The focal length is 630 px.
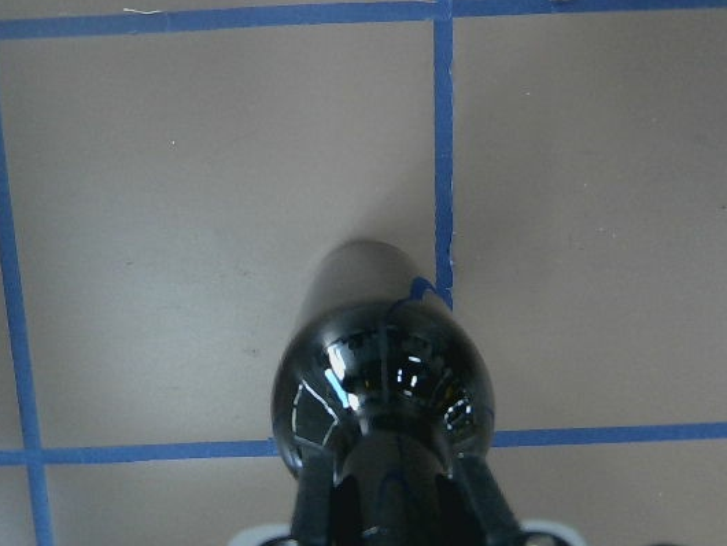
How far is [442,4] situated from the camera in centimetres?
32.5

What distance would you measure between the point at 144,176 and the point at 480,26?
0.641 feet

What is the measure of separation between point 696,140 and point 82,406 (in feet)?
1.220

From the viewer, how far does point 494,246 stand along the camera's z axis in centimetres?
35.0

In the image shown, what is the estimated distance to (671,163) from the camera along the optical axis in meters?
0.343

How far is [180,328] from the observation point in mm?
357

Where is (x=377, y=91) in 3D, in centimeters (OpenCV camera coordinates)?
(0.8, -9.6, 33.3)

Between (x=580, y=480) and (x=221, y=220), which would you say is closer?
(x=221, y=220)

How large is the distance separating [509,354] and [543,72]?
155mm

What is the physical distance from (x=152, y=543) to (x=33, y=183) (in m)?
0.222

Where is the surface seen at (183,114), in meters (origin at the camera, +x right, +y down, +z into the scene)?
(-0.096, -0.085, 0.334)

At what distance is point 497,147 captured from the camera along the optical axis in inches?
13.38

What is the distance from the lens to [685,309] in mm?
359

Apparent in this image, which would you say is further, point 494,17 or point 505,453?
point 505,453

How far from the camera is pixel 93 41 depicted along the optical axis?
0.326m

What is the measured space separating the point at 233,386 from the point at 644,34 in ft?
0.960

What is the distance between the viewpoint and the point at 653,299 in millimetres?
358

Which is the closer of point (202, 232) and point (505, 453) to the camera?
point (202, 232)

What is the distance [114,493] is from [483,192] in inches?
10.88

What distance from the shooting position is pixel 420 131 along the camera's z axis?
0.337 metres

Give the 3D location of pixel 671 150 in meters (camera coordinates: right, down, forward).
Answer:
(0.165, -0.066, 0.342)

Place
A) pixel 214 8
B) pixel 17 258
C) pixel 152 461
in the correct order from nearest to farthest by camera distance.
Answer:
1. pixel 214 8
2. pixel 17 258
3. pixel 152 461

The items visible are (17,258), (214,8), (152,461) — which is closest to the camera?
(214,8)
